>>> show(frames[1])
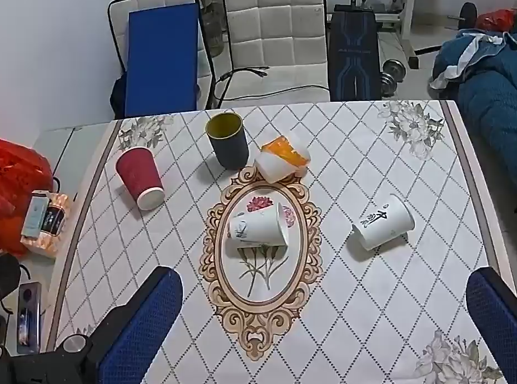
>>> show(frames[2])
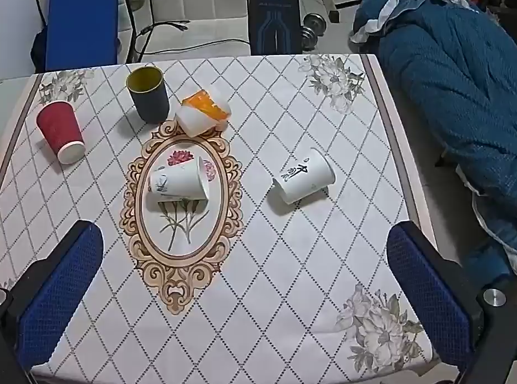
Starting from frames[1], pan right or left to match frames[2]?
right
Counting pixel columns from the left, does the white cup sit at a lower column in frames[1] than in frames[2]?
no
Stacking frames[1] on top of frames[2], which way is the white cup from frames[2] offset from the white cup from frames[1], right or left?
left
